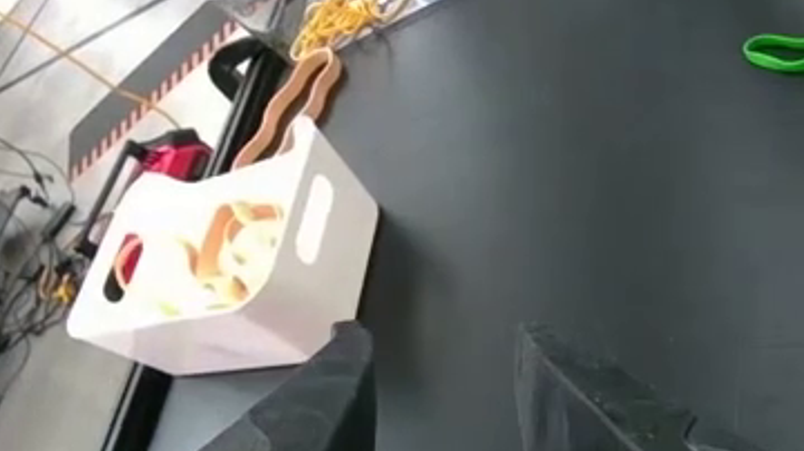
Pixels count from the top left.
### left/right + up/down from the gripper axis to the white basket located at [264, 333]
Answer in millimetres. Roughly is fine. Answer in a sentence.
In the end effector's frame, pointing the fingers straight at the white basket located at [264, 333] calls for a shift of 78 mm left and 142 mm down.

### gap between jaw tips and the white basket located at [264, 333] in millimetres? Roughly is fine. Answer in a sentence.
Measured from the fingertips, the white basket located at [264, 333] is 315 mm away.

